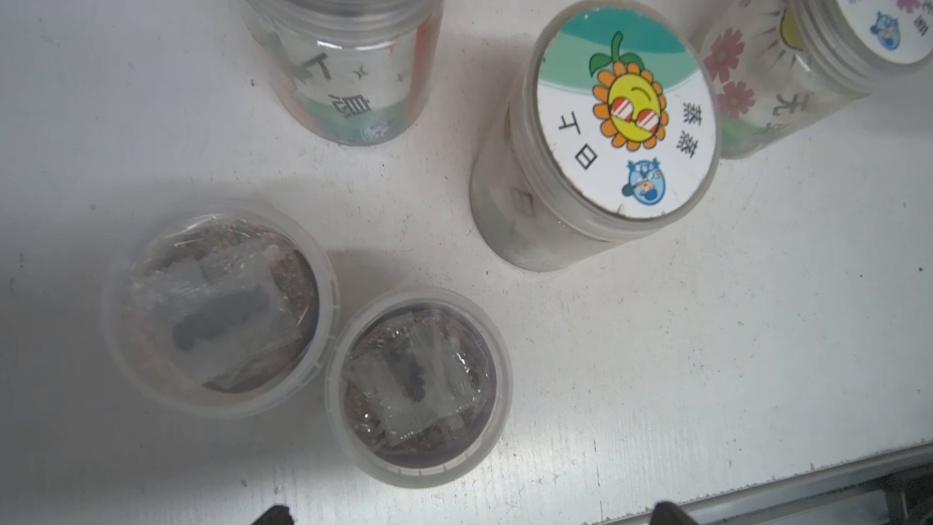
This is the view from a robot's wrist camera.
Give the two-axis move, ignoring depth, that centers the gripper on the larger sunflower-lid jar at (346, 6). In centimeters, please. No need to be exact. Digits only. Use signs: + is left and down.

3, -11

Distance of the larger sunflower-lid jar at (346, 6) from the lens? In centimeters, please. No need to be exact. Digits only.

11

